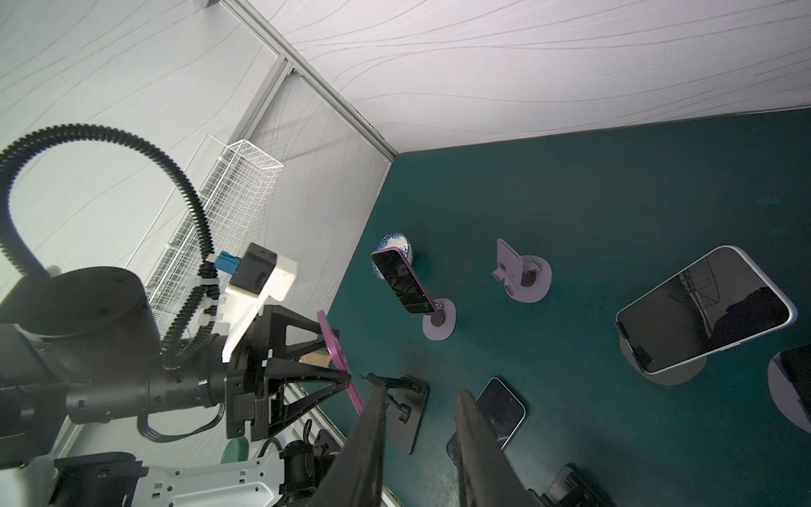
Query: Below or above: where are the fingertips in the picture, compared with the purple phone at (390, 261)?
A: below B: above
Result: A
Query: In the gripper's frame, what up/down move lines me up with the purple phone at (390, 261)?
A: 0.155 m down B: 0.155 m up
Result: A
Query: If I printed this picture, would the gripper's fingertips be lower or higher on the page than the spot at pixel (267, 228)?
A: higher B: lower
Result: B
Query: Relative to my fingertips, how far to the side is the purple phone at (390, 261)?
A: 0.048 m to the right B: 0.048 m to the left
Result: B
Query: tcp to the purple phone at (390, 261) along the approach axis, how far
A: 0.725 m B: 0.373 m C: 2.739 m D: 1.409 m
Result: B
